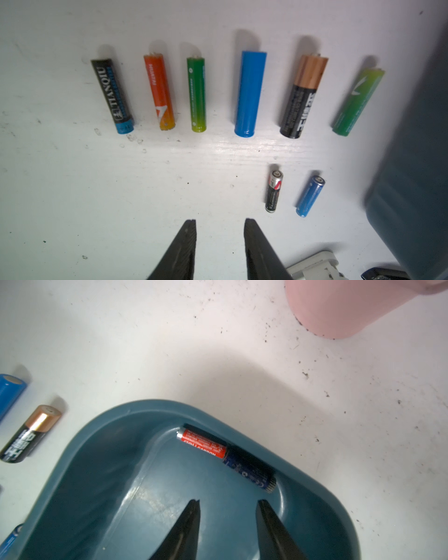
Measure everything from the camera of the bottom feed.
whats the distance to the pink pen cup located at <351, 309> from the gripper fingers
[cm]
14.8 centimetres away.

